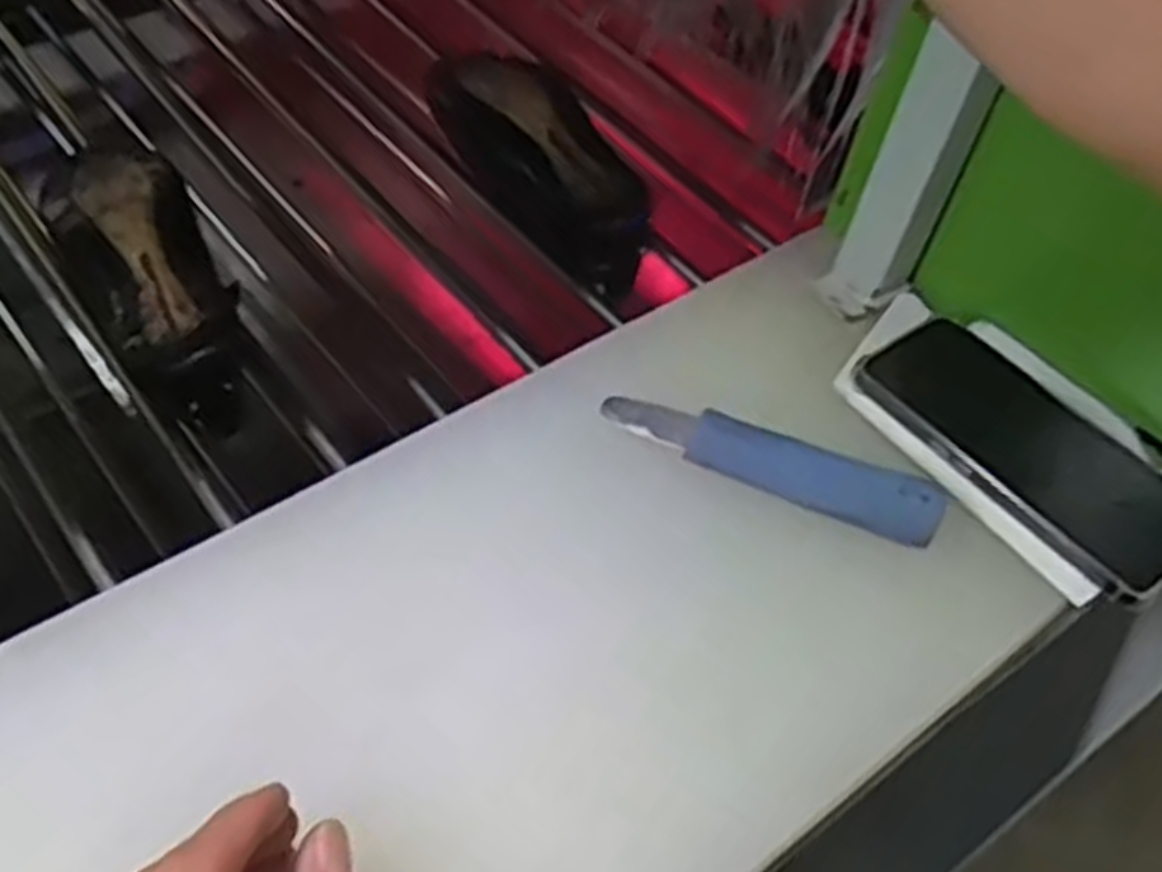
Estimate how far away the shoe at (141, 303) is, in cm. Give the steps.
Opposite edges: (87, 151), (231, 435)
Physical size across the view ≈ 17.8 cm
Size in the image = √((231 − 87)² + (435 − 151)²) = 318 px
Focal length ≈ 1120 px
Depth = focal length × physical size / size in the image = 1120 × 17.8 / 318 = 62.7 cm
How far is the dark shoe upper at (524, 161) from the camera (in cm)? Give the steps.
Opposite edges: (443, 57), (630, 292)
Physical size across the view ≈ 19.6 cm
Size in the image = √((630 − 443)² + (292 − 57)²) = 300 px
Depth = focal length × physical size / size in the image = 1120 × 19.6 / 300 = 73.2 cm
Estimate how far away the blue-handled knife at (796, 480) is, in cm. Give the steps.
Opposite edges: (599, 407), (942, 522)
Physical size across the view ≈ 16.7 cm
Size in the image = √((942 − 599)² + (522 − 407)²) = 362 px
Depth = focal length × physical size / size in the image = 1120 × 16.7 / 362 = 51.7 cm
